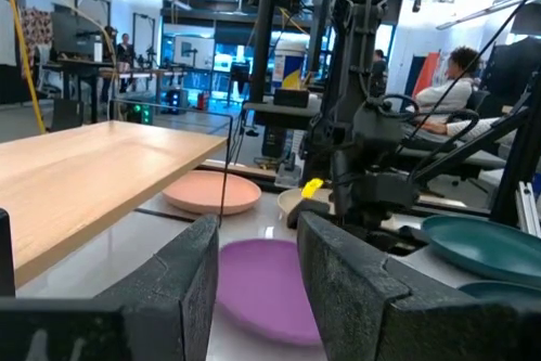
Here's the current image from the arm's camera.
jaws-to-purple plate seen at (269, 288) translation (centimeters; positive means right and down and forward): +4, +22, +25
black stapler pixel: Not in frame
